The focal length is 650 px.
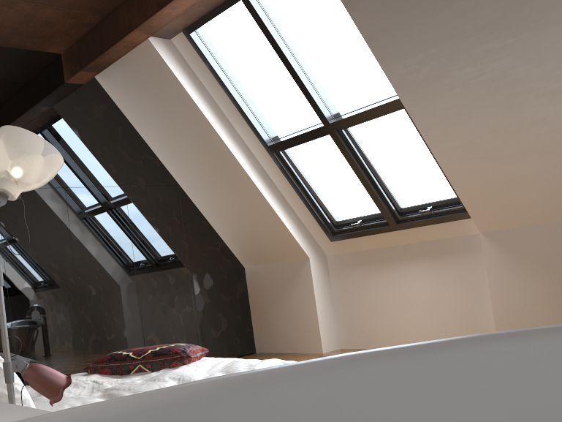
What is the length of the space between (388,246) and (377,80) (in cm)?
181

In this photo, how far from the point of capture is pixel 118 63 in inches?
250

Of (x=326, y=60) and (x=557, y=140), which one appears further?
(x=326, y=60)

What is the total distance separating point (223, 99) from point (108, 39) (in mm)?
1180

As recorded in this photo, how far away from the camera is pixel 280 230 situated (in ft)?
22.2

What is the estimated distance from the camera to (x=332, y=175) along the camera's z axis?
6237mm

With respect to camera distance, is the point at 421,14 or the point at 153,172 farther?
the point at 153,172

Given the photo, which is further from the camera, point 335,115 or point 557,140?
point 335,115

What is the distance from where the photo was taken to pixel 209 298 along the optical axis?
720 cm

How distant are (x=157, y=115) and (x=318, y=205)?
6.13 feet

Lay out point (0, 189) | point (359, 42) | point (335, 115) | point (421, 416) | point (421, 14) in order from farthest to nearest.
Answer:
point (335, 115)
point (359, 42)
point (421, 14)
point (0, 189)
point (421, 416)

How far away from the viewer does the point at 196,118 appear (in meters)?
6.27

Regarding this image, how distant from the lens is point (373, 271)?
6.52m

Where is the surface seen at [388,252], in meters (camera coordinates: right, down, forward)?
(1.05, 0.41, 6.38)

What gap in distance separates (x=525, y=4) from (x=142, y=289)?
4436mm

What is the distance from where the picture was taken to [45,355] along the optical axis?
587 cm

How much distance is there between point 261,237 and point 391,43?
296cm

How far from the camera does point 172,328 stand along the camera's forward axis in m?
6.82

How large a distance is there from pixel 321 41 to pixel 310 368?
17.3 ft

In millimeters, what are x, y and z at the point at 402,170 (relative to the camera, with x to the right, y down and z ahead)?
(1061, -351, 5751)

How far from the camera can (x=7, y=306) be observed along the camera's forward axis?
571 centimetres

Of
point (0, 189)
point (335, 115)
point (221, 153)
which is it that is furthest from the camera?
point (221, 153)

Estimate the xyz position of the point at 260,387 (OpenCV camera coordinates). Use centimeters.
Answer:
(-1, 5, 20)
